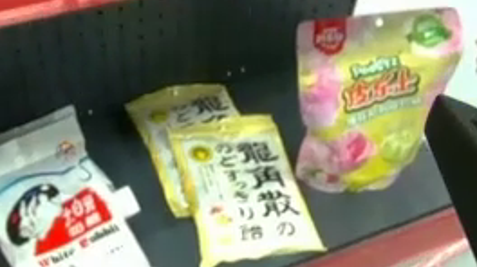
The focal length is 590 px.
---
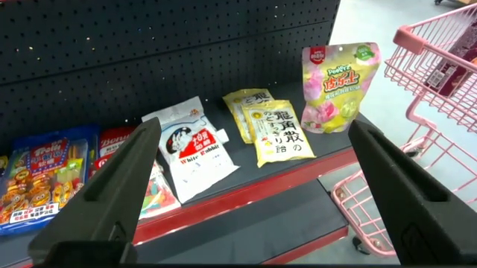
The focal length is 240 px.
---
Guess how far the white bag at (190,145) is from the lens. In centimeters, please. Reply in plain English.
Its depth is about 51.5 cm.
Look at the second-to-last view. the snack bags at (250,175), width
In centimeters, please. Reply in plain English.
It measures about 12.0 cm.
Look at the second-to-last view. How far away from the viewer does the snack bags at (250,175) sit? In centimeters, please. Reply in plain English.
It's roughly 65.1 cm from the lens.
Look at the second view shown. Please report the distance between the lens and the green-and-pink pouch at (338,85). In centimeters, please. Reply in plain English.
Somewhere near 52.8 cm.
